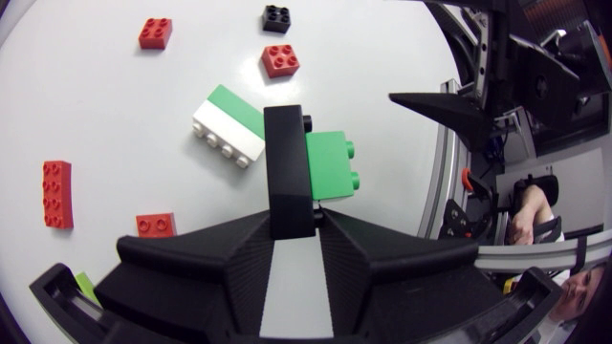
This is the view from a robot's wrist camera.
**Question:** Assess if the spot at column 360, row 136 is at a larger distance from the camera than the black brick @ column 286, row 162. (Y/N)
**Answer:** Y

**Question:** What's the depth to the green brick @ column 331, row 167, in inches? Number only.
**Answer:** 4.3

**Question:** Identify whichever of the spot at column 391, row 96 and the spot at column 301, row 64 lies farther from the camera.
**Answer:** spot at column 301, row 64

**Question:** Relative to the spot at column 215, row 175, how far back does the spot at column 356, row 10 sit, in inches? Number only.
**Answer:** 5.4

